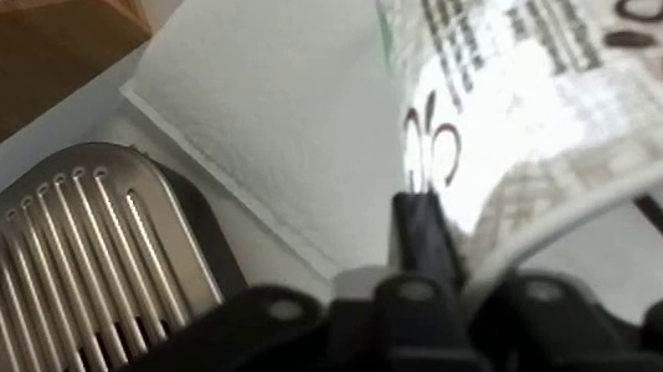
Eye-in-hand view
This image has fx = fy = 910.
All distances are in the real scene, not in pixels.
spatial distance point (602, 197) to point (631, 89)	0.02 metres
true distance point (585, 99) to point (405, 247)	0.04 metres
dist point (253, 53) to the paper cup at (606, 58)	0.32 metres
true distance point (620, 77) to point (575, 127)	0.01 metres
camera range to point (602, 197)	0.13 metres
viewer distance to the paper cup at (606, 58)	0.14 metres
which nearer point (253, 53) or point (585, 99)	point (585, 99)
